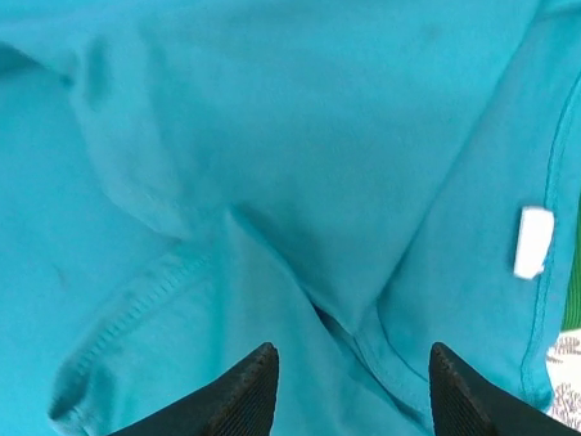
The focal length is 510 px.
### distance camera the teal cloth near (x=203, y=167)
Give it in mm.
194 mm or so.

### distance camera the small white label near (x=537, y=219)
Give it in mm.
190 mm or so.

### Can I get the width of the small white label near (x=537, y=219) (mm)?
12 mm, roughly.

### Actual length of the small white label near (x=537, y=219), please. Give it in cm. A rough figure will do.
3 cm, roughly.

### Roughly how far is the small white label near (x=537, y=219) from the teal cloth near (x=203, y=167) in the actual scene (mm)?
Roughly 129 mm in a straight line.

